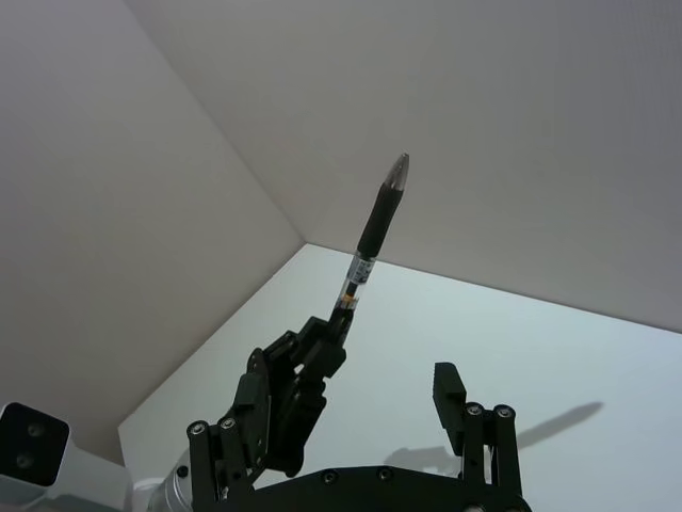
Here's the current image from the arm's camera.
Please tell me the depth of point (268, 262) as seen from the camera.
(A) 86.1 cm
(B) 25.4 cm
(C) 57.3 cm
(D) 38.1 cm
(A)
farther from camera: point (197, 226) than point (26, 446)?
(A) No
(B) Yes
(B)
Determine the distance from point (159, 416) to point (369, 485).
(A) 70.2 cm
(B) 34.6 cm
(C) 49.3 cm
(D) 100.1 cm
(A)
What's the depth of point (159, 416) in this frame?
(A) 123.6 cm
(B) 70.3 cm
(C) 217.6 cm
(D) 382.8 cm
(B)
